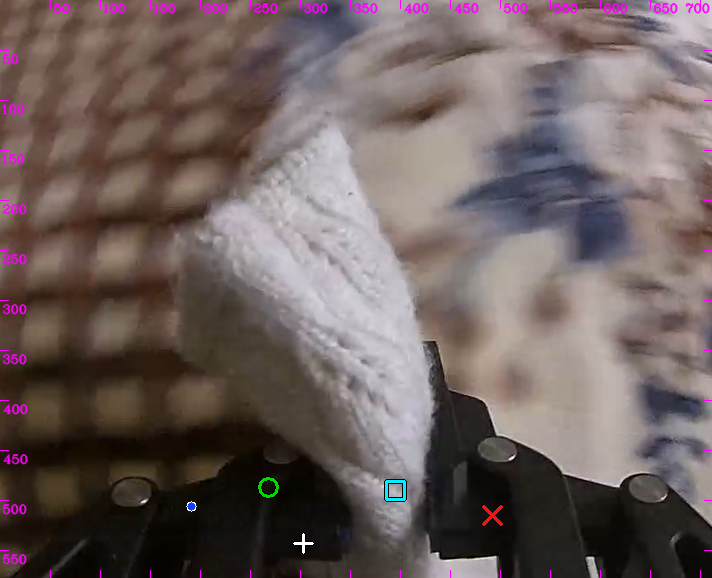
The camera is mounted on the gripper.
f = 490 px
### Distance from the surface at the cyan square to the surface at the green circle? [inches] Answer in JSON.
{"answer_in": 0.8}

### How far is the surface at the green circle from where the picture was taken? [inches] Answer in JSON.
{"answer_in": 2.8}

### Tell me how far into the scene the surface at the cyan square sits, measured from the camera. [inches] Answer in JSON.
{"answer_in": 2.8}

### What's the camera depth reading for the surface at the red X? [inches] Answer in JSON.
{"answer_in": 2.6}

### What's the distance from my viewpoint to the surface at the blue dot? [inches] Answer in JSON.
{"answer_in": 2.7}

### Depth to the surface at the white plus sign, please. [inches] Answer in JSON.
{"answer_in": 2.7}

